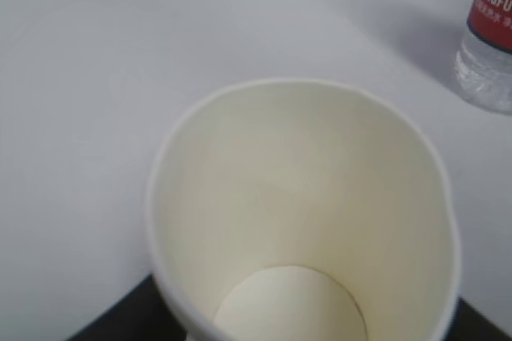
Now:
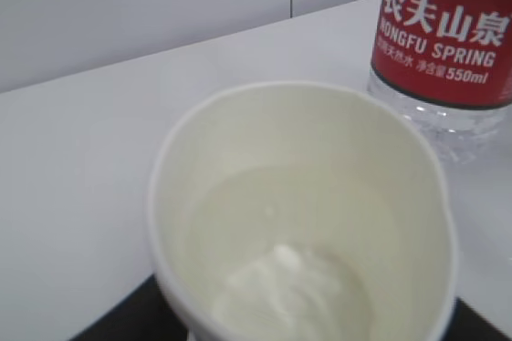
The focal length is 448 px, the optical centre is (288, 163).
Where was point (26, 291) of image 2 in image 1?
[0, 113]
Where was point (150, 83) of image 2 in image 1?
out of view
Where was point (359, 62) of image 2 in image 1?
out of view
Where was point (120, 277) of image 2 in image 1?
[92, 105]
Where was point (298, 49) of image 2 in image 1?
out of view
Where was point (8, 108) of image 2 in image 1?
out of view
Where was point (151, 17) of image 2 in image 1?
out of view
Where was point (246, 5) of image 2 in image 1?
out of view
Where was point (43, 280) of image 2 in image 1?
[16, 105]
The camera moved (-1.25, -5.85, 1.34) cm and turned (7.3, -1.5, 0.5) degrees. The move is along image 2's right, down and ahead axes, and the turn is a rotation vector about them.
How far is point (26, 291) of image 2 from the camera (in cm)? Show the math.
In image 1: (0, 113)
Lens distortion: small
Corrected for the turn = (0, 113) rotated by (-7.3, 1.5, -0.5) degrees = (18, 173)
Disparity in y = 173 - 291 = -118 px
Pixels from centre = 173 - 163 = 10 px
Depth = (focal length × move down - pixels from centre × move ahead) / disparity = (448 × (-5.85) - 10 × 1.34) / (-118) = (-2620.8 - 13.4) / (-118) = -2634.2 / (-118) = 22.3 cm
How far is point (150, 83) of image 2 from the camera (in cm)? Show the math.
In image 1: out of view, so can't triangulate
Estimated depth ≈ 40.5 cm
